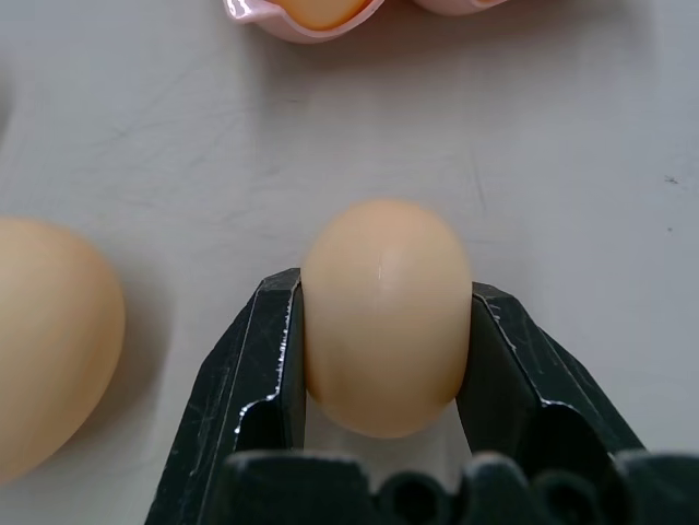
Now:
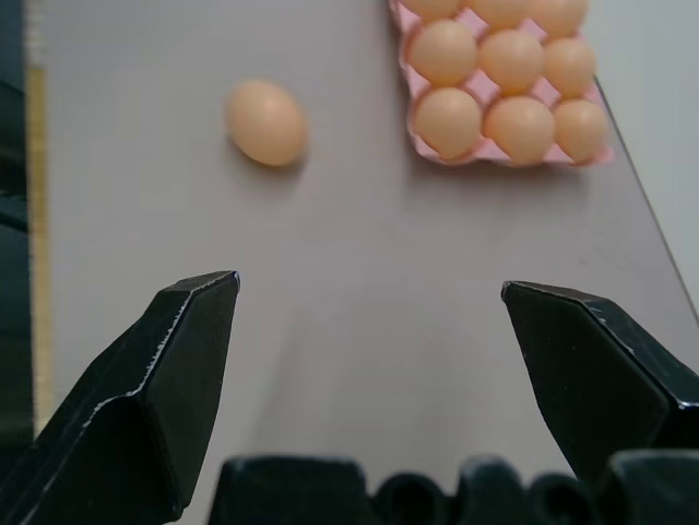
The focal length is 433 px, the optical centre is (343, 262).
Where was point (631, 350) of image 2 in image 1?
on the gripper
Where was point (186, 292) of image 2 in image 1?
on the gripper
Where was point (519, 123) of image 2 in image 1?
out of view
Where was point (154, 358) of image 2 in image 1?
on the gripper
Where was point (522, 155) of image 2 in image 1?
out of view
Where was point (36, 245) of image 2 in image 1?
out of view
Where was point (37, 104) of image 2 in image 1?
out of view
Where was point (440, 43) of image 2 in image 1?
out of view
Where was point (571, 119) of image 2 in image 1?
out of view
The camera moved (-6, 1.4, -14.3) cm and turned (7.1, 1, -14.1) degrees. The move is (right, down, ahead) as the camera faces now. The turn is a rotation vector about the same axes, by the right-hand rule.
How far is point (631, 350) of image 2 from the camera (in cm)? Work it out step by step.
Same point in image 1: it moves with the camera, so can't triangulate
Estimated depth ≈ 6.4 cm
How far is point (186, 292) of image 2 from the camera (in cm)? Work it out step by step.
Same point in image 1: it moves with the camera, so can't triangulate
Estimated depth ≈ 7.4 cm
